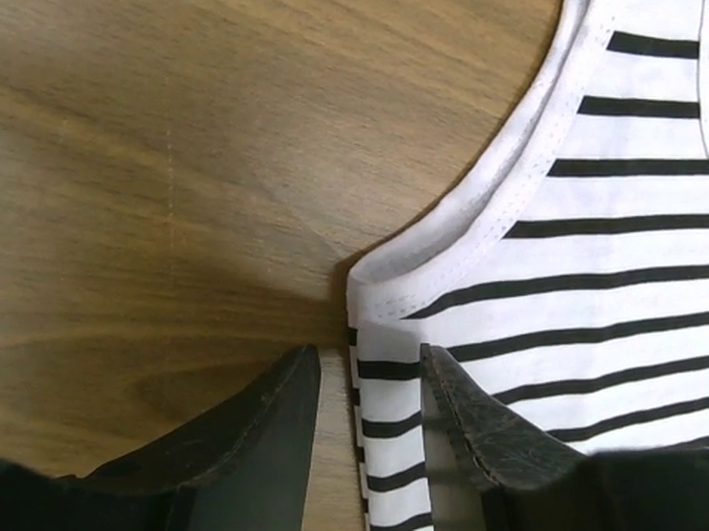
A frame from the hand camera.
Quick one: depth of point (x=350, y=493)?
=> 16.8 cm or so.
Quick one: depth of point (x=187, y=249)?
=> 13.5 cm or so.
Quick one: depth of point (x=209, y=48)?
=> 12.8 cm or so.
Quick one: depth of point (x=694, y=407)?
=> 21.9 cm or so.
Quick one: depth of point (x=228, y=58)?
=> 12.9 cm or so.
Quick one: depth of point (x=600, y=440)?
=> 20.2 cm or so.
